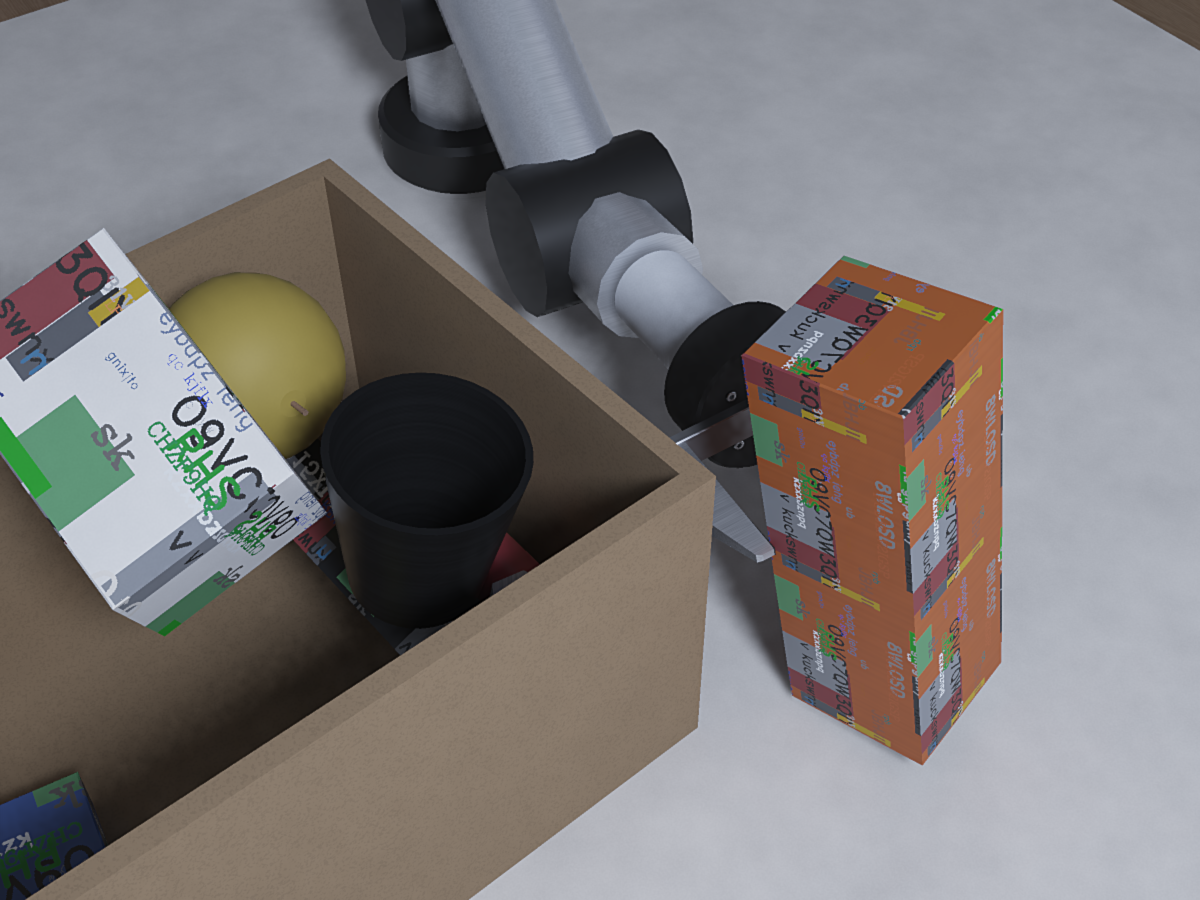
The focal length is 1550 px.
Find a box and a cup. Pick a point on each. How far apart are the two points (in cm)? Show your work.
Box: at (137, 441), depth: about 55.3 cm
Cup: at (423, 480), depth: about 63.7 cm
Gap in the image plane: about 9.4 cm
Depth gap = 63.7 - 55.3 = 8.4 cm
Straight-line distance = sqrt(gap in the image plane^2 + depth gap^2) = sqrt(9.4^2 + 8.4^2) = 12.6 cm
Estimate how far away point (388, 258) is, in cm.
69.4
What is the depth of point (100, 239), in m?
0.574
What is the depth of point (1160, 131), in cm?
101.3
